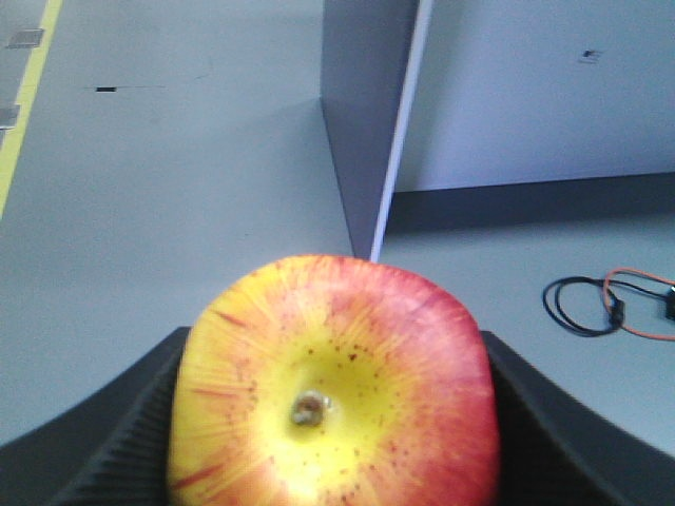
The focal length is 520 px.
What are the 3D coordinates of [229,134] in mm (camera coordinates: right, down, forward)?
(-344, -332, 1674)

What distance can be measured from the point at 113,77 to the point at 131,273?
836 mm

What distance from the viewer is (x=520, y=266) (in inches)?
56.61

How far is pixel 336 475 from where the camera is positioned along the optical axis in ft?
0.284

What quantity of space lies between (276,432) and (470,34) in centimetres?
123.0

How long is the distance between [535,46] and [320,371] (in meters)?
1.320

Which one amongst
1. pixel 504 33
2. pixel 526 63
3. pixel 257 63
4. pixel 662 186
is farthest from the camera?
pixel 257 63

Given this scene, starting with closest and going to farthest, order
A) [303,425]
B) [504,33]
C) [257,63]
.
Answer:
1. [303,425]
2. [504,33]
3. [257,63]

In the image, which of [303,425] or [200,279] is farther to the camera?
[200,279]

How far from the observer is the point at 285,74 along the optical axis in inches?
74.24

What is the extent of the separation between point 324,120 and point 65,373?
1062 millimetres

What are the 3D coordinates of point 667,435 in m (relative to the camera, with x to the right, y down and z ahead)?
(0.745, 0.448, 1.181)

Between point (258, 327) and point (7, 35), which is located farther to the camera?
point (7, 35)

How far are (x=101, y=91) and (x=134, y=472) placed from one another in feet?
6.303

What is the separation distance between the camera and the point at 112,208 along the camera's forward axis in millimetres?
1462

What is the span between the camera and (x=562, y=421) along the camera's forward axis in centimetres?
8.6

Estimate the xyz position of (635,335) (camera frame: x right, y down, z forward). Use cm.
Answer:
(75.8, 24.9, 133.3)

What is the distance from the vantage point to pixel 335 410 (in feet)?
0.309

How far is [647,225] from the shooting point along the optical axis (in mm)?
1564

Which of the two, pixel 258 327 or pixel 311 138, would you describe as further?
pixel 311 138

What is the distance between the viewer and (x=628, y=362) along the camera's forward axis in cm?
128.6

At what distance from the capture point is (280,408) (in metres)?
0.092

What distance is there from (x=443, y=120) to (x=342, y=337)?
134.1 cm
